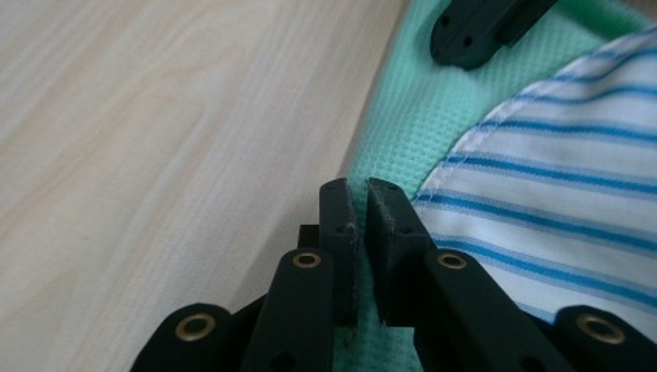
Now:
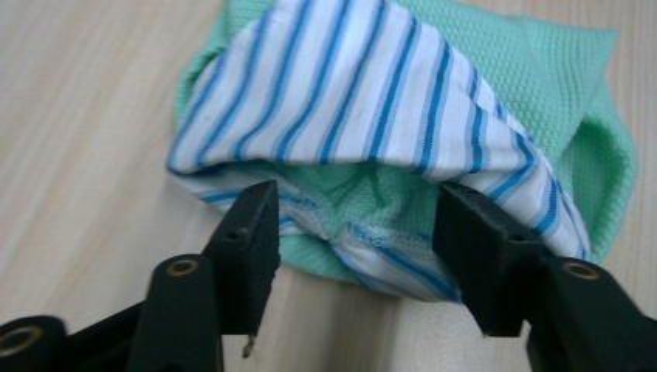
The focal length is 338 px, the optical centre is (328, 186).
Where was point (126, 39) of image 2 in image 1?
out of view
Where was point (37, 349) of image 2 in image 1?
on the gripper
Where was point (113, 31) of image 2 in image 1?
out of view
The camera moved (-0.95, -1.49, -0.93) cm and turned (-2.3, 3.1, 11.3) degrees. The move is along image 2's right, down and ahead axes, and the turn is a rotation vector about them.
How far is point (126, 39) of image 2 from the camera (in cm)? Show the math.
Same point in image 1: out of view, so can't triangulate
Depth by eye ~ 15.5 cm
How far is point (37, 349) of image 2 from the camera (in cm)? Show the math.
Same point in image 1: it moves with the camera, so can't triangulate
Depth by eye ~ 5.2 cm
